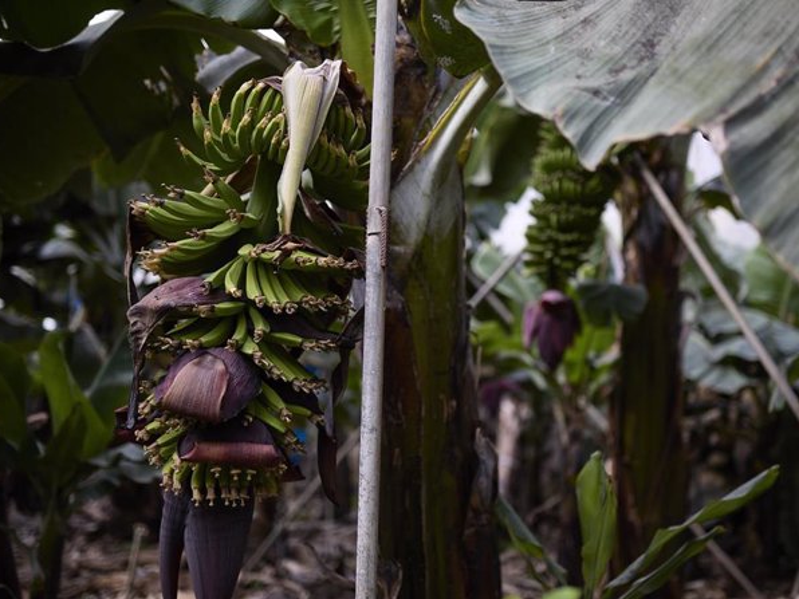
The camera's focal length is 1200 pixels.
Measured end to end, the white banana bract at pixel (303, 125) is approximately 0.30 m.
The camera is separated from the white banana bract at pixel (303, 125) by 2.02 m.
